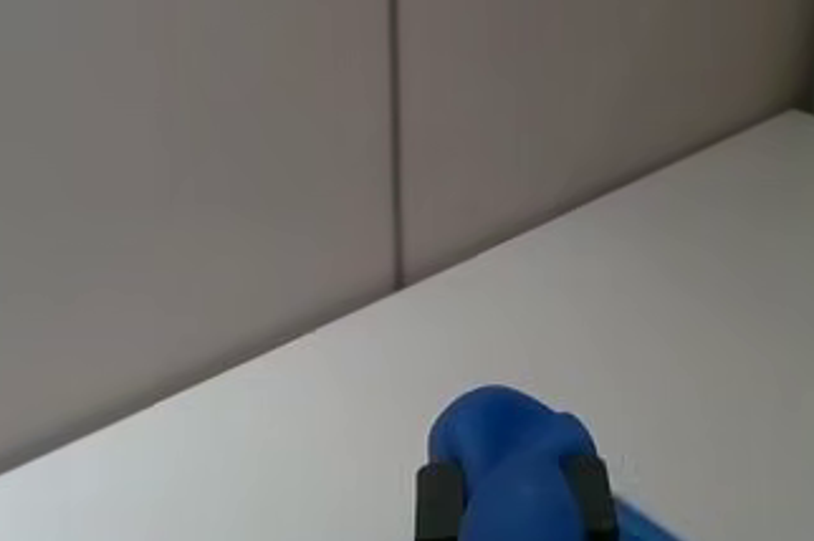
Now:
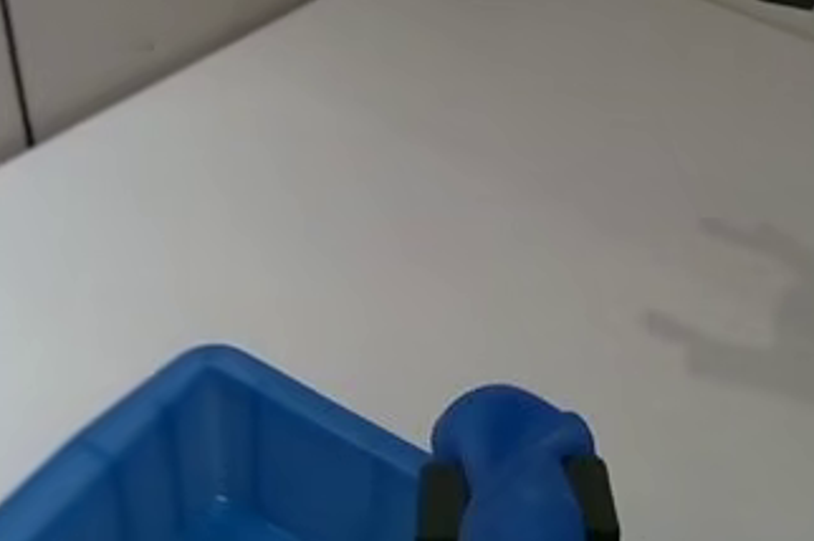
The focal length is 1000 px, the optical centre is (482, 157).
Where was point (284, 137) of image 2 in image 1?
[610, 295]
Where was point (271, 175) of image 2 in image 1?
[598, 327]
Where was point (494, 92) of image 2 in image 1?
[803, 271]
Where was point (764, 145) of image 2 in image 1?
out of view
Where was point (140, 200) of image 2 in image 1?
[488, 337]
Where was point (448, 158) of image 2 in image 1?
[758, 327]
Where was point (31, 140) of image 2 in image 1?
[400, 282]
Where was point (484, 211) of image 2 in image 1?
[790, 379]
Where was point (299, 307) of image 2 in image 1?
[619, 443]
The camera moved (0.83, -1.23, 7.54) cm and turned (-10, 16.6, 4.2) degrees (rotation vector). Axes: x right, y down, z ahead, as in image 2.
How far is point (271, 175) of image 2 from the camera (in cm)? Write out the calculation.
Match in image 1: (598, 327)
Lens distortion: small
Corrected for the turn = (598, 327) rotated by (10, -16.6, -4.2) degrees = (312, 152)
Shift in x = 312 - 271 = 41 px
Pixels from centre = 312 - 482 = -170 px
Depth = (focal length * move right - pixels from centre * move ahead) / shift = (1000 * 0.83 - (-170) * 7.54) / 41 = (830 - (-1281.8)) / 41 = 2111.8 / 41 = 51.5 cm
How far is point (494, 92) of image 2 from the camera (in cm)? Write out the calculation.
Match in image 1: (803, 271)
Lens distortion: small
Corrected for the turn = (803, 271) rotated by (10, -16.6, -4.2) degrees = (503, 81)
Shift in y = 81 - 92 = -11 px
Pixels from centre = 81 - 157 = -76 px
Depth = (focal length * move down - pixels from centre * move ahead) / shift = (1000 * (-1.23) - (-76) * 7.54) / (-11) = (-1230 - (-573.04)) / (-11) = -656.96 / (-11) = 59.7 cm
